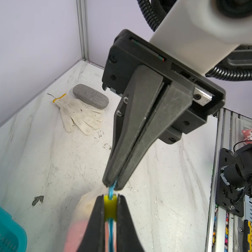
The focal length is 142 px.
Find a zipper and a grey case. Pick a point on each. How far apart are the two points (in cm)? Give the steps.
Zipper: pixel (112, 192), depth ~ 9.1 cm
Grey case: pixel (90, 99), depth ~ 56.5 cm
Offset in the image plane ~ 15.8 cm
Depth offset = 56.5 - 9.1 = 47.4 cm
Total distance = sqrt(offset in the image plane**2 + depth offset**2) = sqrt(15.8**2 + 47.4**2) = 50.0 cm
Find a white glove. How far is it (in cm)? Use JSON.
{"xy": [81, 116], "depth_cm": 54.7}
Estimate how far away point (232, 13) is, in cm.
6.1
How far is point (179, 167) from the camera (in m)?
0.467
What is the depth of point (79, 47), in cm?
74.6
